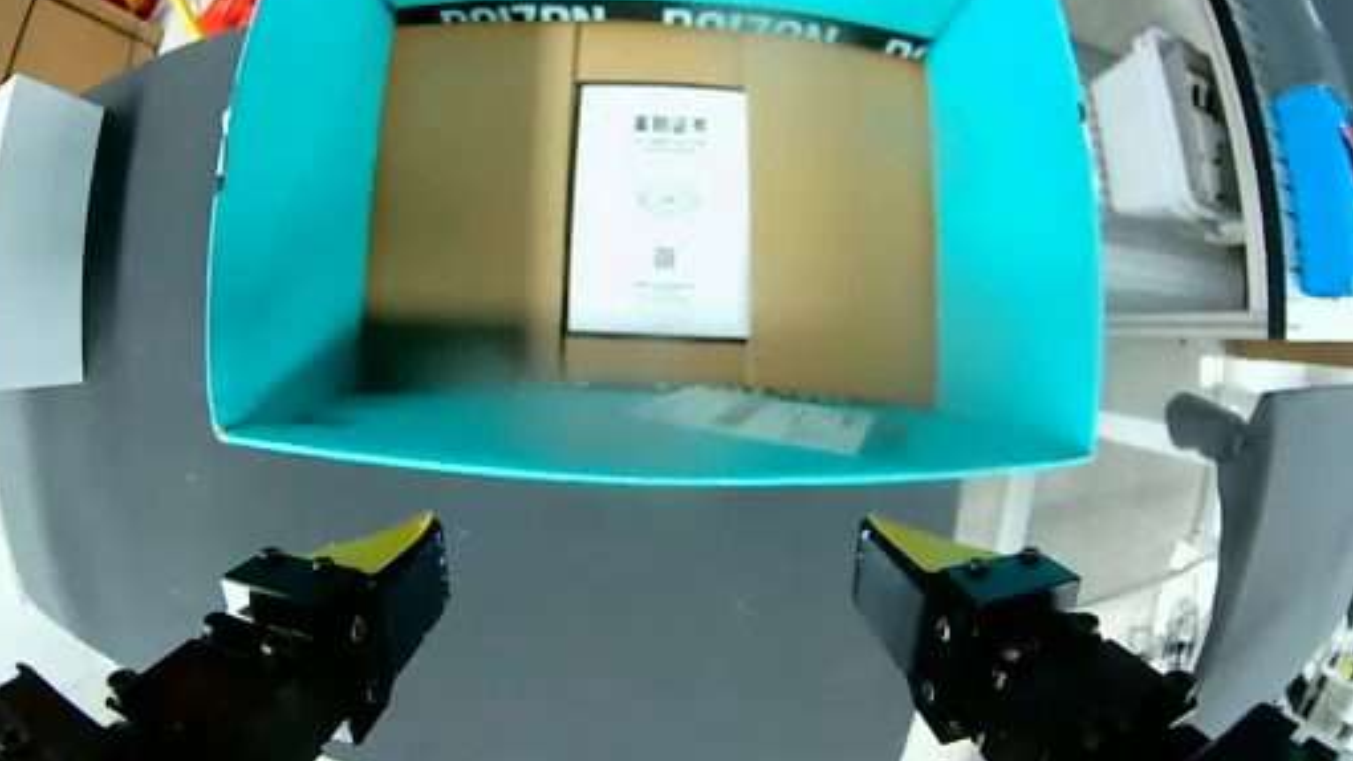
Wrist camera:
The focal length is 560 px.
Q: left or right: which way does the teal shoebox go to reach the white label?
A: right
Q: Versus the teal shoebox, is the white label closer or farther in camera depth?
A: farther
Q: Is the white label less than 300mm wide?
A: yes
